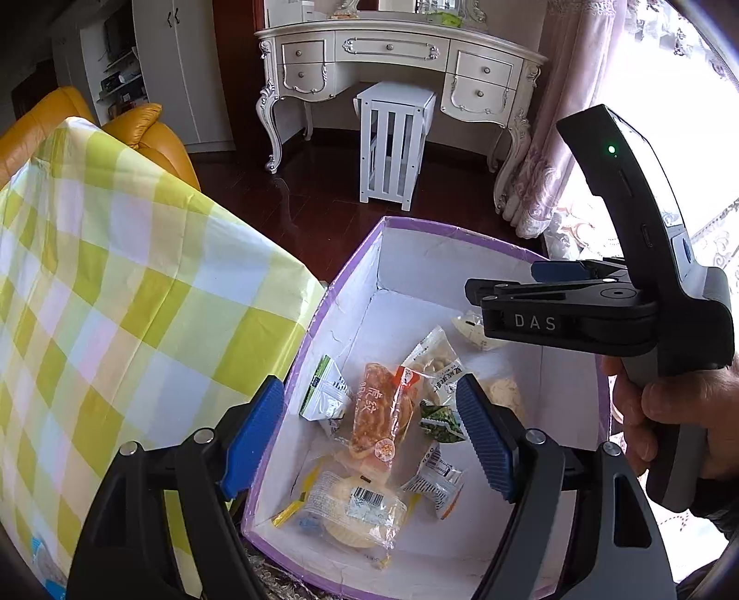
**I'm checking: the spot at x=292, y=467 further than 50 centimeters from the camera?**
No

**Which is further into the scene, the spot at x=269, y=188 or the white stool?**
I'd go with the spot at x=269, y=188.

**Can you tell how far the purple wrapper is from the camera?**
I can't spot any purple wrapper.

